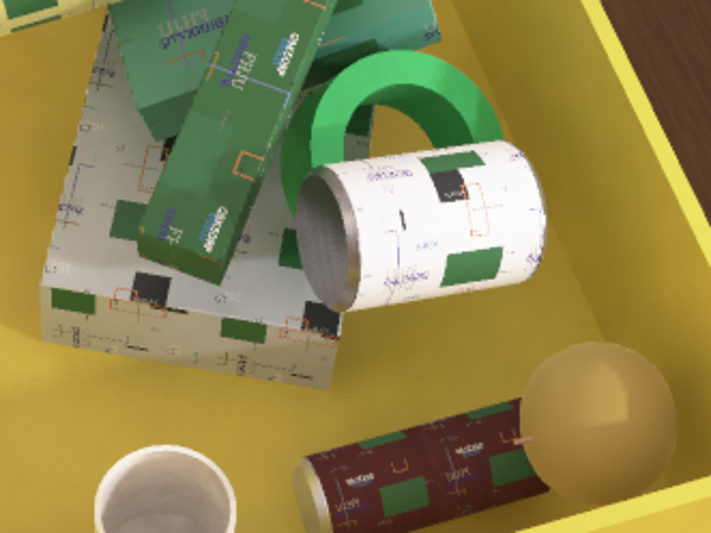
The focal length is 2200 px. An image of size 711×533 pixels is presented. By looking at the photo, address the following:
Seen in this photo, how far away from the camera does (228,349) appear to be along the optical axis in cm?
119.8

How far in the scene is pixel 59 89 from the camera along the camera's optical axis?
4.288 feet

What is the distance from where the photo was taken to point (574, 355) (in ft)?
3.660

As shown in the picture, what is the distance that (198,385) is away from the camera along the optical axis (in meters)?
1.218

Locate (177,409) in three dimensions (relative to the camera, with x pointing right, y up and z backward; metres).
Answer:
(-0.098, -0.079, -1.209)

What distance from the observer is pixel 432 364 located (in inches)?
48.80

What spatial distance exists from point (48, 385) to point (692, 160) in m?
1.045

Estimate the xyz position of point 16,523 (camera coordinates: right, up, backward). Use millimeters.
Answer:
(-180, -136, -1165)

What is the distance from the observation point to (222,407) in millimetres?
1212

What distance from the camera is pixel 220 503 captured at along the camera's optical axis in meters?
1.123

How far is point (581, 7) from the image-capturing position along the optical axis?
1.172 meters

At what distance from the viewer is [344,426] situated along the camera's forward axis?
121.4 centimetres

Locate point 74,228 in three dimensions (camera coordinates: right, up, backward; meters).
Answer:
(-0.152, 0.020, -1.184)
